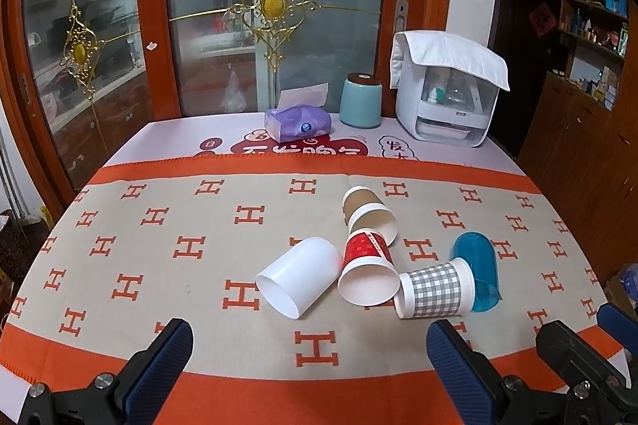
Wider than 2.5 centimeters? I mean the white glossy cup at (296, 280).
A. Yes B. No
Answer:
A
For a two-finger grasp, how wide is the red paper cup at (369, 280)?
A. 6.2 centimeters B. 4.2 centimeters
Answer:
A
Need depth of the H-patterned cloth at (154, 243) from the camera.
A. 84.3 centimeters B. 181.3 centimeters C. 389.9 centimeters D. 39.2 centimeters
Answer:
D
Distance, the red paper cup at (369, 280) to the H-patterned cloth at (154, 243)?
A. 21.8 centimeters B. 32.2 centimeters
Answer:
B
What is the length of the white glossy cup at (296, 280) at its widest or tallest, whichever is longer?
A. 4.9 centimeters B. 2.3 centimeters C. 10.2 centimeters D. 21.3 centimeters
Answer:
C
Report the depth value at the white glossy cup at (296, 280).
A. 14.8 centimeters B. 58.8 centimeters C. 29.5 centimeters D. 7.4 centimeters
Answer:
C
